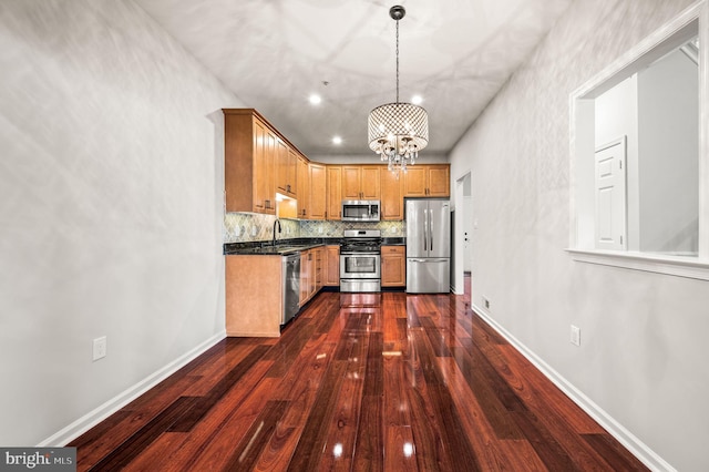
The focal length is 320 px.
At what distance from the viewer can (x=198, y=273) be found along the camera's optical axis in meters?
2.86

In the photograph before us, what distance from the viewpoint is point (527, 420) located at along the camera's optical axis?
180 centimetres

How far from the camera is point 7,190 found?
1.40 m

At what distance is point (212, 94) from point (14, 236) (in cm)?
213

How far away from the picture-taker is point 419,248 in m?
5.70

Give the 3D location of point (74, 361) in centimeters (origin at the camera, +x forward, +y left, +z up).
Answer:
(171, 149, -67)

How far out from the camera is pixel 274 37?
2500 mm

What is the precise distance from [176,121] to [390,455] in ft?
8.93

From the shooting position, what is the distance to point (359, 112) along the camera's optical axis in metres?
4.09

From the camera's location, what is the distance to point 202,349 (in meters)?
2.88

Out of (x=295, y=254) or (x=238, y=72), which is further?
(x=295, y=254)

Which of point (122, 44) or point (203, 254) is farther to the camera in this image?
point (203, 254)

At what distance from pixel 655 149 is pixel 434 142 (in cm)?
299

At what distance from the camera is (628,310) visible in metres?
1.64

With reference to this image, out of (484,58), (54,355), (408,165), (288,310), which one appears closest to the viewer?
(54,355)

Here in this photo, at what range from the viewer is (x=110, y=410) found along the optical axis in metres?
1.90

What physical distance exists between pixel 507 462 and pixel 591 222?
155cm

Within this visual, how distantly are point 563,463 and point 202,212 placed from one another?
3.02 metres

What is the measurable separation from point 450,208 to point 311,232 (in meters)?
2.67

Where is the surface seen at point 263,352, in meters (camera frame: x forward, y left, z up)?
(2.87, 0.82, -1.05)

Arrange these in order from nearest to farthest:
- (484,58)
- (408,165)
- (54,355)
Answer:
(54,355) → (484,58) → (408,165)

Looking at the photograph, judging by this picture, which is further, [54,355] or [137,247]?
[137,247]

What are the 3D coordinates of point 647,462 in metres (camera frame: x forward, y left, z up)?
(1.46, -1.34, -1.03)
